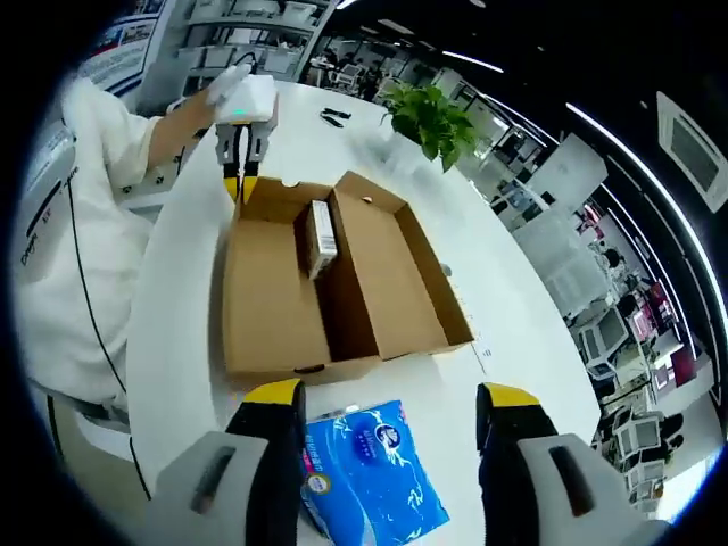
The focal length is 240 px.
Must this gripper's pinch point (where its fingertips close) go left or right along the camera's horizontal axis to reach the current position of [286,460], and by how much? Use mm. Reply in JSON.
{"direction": "left", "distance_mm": 43}

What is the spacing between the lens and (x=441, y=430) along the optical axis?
299 millimetres

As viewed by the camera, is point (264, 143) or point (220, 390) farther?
point (264, 143)

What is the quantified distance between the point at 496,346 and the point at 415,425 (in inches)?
10.90

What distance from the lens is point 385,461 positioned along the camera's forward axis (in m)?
0.139

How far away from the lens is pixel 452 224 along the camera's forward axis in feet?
2.332

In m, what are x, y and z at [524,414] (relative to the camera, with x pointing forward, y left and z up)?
(0.070, -0.055, -0.054)

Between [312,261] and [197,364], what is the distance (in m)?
0.224

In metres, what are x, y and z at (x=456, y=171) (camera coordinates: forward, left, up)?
(1.180, -0.406, 0.579)

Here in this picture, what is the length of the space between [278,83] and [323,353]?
5.378ft

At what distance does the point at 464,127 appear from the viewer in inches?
23.82

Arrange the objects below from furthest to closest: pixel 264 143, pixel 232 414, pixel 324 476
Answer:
pixel 264 143 > pixel 232 414 > pixel 324 476

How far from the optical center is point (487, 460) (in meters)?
0.063

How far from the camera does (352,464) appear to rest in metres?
0.130

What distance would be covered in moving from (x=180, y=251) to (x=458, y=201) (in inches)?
35.20

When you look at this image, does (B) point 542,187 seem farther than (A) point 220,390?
Yes

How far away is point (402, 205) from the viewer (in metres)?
0.459

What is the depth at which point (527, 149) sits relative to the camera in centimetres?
421.8

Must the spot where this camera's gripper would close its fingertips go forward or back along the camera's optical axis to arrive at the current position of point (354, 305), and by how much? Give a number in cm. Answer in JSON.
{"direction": "forward", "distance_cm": 15.7}

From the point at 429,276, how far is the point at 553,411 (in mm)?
504

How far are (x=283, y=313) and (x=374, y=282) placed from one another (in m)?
0.132

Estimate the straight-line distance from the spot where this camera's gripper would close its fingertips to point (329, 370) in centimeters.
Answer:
11.8

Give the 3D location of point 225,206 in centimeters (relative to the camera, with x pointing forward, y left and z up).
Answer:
(36.1, 29.1, 13.0)

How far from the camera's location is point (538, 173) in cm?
417.3

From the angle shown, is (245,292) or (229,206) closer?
(245,292)

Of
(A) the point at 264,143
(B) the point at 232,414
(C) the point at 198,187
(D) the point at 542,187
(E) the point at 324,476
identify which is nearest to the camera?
(E) the point at 324,476

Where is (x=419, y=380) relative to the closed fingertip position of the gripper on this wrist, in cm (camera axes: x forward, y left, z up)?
(21.2, -4.5, -10.4)
